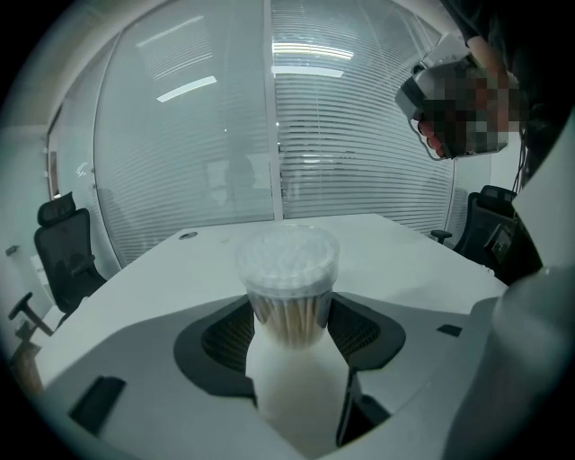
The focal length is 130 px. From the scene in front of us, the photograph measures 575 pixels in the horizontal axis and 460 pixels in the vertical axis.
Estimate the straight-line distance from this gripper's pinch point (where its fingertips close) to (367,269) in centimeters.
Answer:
15.5

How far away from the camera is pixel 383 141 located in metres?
0.434

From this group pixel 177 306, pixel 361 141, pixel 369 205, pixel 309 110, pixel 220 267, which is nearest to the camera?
pixel 177 306

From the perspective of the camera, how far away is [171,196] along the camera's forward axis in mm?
444

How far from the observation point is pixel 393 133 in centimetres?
42.1

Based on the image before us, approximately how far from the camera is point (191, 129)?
0.370 m

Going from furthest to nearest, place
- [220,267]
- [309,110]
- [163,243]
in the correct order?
1. [309,110]
2. [163,243]
3. [220,267]

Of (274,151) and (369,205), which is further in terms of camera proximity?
(369,205)

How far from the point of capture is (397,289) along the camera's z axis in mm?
152

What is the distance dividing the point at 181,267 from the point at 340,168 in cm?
56.8

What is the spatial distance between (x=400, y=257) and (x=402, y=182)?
0.487 meters

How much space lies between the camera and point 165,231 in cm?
49.0

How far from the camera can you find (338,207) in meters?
0.515

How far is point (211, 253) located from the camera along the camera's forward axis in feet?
0.936

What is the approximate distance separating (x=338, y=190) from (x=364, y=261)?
0.346 metres

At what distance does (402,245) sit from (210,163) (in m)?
0.630

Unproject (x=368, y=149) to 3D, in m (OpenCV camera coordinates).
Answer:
(0.315, -0.317, 0.445)

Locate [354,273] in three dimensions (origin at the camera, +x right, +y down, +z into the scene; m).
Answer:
(0.104, 0.070, 0.199)

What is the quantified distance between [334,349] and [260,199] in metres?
0.465

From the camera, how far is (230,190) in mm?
461

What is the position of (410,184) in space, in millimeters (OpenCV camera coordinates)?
(576, -215, 500)

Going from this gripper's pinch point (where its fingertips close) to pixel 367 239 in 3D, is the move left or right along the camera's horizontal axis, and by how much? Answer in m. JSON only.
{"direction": "right", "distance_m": 0.184}

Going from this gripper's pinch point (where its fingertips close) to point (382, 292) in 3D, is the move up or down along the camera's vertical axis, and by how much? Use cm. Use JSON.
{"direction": "down", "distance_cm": 3.2}

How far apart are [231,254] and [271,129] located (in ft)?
1.336

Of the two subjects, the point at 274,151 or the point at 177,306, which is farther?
the point at 274,151

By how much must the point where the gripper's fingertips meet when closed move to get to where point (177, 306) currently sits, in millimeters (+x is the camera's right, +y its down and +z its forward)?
(-164, 55, 33)
